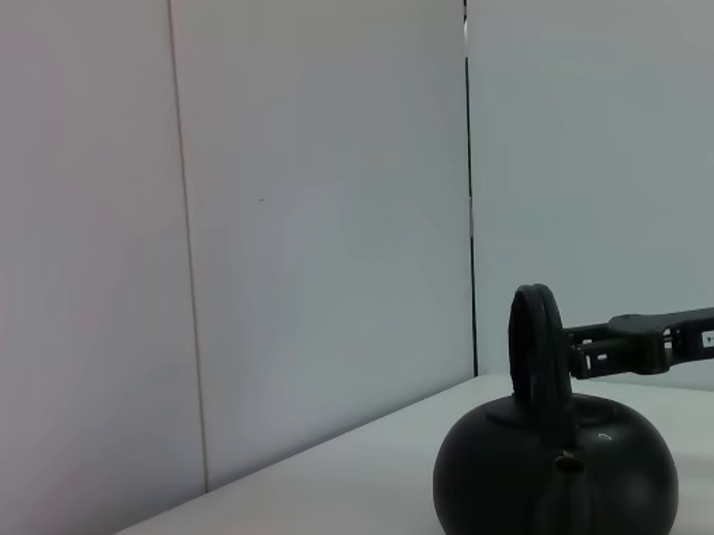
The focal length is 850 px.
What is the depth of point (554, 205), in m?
0.933
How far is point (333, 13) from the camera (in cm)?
76.2
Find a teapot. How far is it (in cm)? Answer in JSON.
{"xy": [557, 480], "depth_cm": 40.9}
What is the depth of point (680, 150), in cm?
85.9
